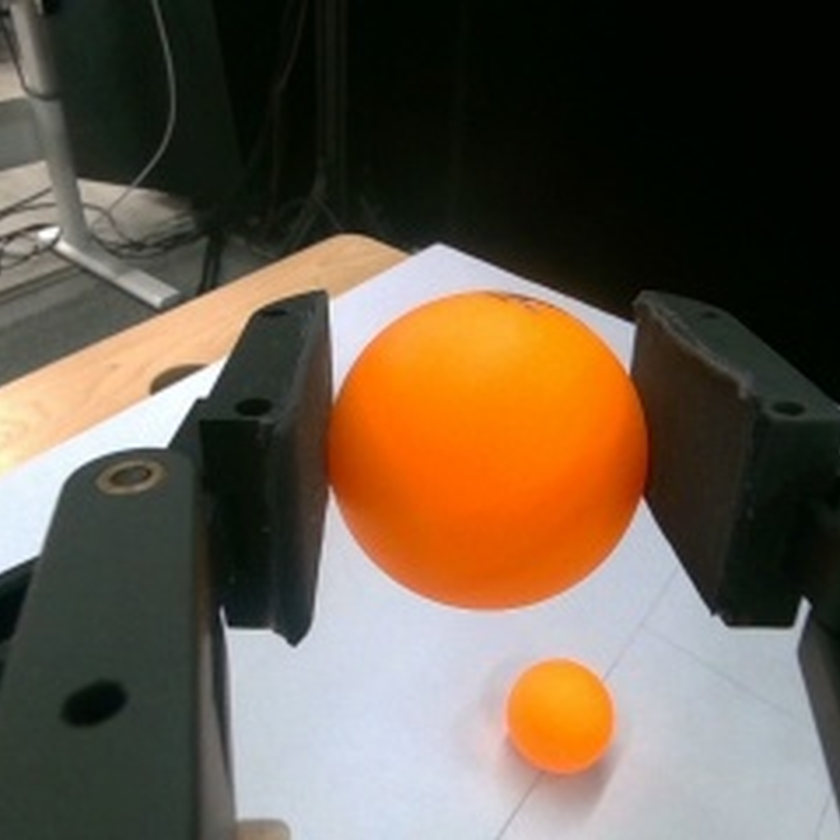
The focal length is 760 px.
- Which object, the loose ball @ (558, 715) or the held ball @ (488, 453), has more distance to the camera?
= loose ball
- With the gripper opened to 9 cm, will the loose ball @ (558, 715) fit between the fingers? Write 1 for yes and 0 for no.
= 1
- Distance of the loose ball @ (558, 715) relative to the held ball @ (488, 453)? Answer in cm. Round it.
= 21
